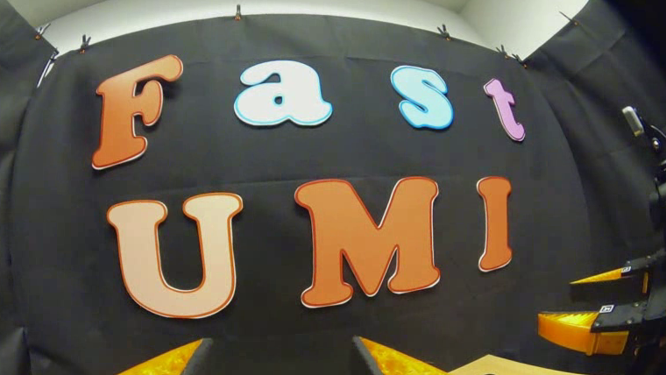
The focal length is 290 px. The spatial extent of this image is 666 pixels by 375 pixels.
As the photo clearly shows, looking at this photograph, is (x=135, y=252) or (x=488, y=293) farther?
(x=488, y=293)

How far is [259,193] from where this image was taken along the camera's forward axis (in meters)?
0.503

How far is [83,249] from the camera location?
1.241 ft

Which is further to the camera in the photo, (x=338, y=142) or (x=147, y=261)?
(x=338, y=142)

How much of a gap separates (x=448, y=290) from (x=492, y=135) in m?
0.507

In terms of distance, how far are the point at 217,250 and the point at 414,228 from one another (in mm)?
394

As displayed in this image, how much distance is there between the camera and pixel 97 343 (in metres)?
0.340

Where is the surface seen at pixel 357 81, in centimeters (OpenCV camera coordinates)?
(6.7, -28.3, 61.5)

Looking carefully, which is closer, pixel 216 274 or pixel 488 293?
pixel 216 274

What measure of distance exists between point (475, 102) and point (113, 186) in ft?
3.129

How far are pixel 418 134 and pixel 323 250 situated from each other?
14.71 inches

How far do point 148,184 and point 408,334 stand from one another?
0.655m

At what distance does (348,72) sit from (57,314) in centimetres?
92.3

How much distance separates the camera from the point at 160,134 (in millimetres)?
474

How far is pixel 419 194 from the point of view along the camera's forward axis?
0.588 m

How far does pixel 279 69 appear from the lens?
22.24 inches

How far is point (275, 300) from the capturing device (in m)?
0.476

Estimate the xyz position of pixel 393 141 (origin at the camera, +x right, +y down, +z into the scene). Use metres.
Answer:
(0.137, -0.117, 0.607)

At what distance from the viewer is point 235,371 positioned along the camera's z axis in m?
0.419

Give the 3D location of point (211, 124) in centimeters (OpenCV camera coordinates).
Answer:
(-23.3, -14.8, 50.7)

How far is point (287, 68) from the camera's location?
0.571m
